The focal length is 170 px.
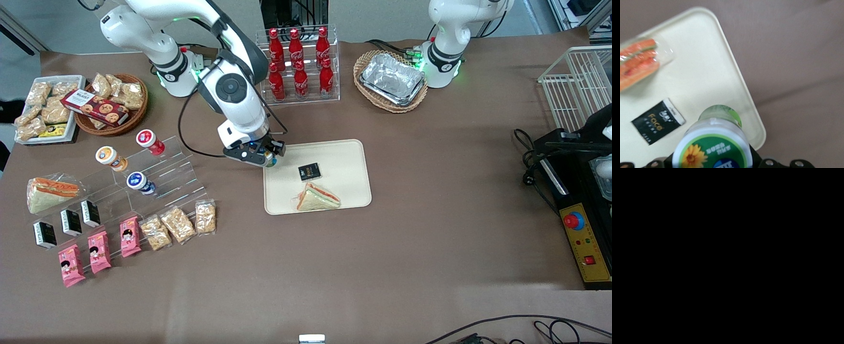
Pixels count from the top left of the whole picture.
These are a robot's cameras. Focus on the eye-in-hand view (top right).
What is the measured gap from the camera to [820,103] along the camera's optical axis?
29.4cm

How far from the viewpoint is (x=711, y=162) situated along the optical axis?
0.358 ft

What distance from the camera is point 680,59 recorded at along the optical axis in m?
0.287

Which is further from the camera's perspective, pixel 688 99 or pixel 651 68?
pixel 688 99

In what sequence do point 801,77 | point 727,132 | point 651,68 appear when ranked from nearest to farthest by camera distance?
point 727,132 → point 651,68 → point 801,77

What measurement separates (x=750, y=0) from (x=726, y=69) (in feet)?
0.395

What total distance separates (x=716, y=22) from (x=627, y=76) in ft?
0.516

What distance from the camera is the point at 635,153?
31.8 cm

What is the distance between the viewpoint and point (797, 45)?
0.280m

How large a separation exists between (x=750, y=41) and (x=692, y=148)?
21.6 cm

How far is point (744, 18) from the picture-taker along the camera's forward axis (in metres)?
0.276

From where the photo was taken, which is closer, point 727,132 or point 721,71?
point 727,132

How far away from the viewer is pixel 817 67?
285mm

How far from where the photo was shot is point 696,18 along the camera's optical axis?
27.5 cm

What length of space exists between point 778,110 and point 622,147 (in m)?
0.313

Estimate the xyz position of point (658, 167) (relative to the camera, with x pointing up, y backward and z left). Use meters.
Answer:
(-0.050, -0.096, 0.044)

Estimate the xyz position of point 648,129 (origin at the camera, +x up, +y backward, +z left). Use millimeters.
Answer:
(-78, -278, 145)

